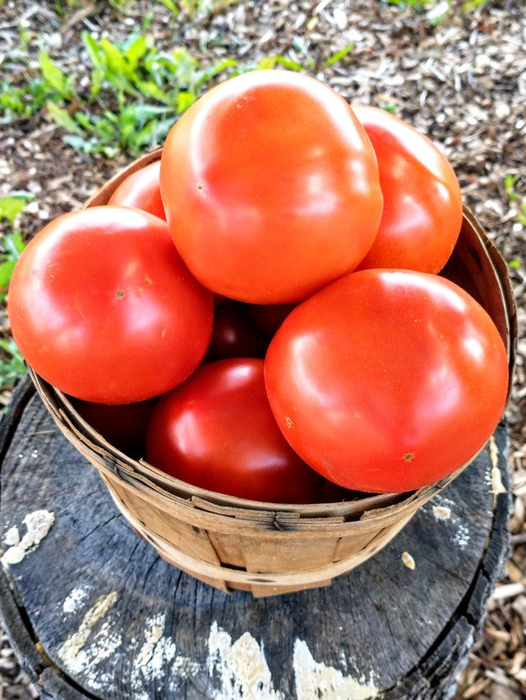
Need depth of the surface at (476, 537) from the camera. 47 centimeters
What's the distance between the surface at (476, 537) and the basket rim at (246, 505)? 18 centimeters
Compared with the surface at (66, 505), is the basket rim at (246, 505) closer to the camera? yes
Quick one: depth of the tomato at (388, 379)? 33 centimeters
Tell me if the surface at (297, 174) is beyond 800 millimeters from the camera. no
